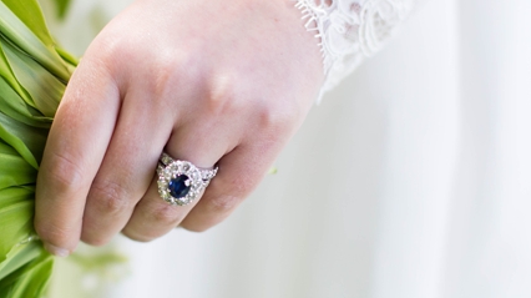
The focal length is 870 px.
The ring at (181,181) is at a depth of 11.4 inches.
Width-wise, the ring at (181,181) comes in at 0.7 inches.
